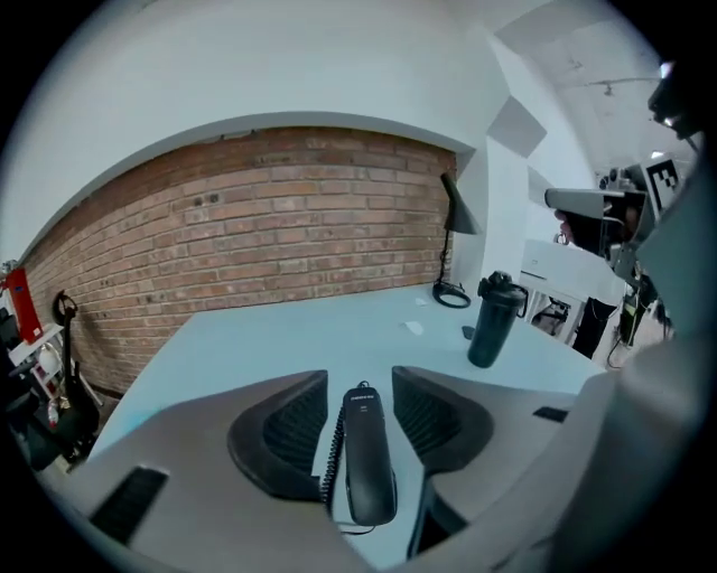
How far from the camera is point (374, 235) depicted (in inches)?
27.12

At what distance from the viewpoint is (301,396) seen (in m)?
0.066

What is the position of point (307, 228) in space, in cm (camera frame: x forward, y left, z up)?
(60.7, 18.5, 20.9)

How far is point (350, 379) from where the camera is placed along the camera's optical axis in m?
0.318

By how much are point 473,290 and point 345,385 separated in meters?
0.752

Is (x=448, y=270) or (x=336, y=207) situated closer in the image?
(x=336, y=207)

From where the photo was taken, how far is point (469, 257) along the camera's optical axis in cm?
73.1

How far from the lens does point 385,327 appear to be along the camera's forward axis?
493mm

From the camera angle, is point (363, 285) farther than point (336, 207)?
Yes

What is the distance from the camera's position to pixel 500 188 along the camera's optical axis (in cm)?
56.6

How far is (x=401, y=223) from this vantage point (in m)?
0.704

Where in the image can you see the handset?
[366,454]

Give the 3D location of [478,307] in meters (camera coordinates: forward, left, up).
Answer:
(0.576, -0.480, -0.091)

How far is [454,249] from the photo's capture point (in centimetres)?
82.0

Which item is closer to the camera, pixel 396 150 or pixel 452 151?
pixel 396 150

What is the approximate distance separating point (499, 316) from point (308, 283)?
0.626 meters

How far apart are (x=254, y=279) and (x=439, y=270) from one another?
87.7 cm

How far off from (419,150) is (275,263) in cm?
79.3
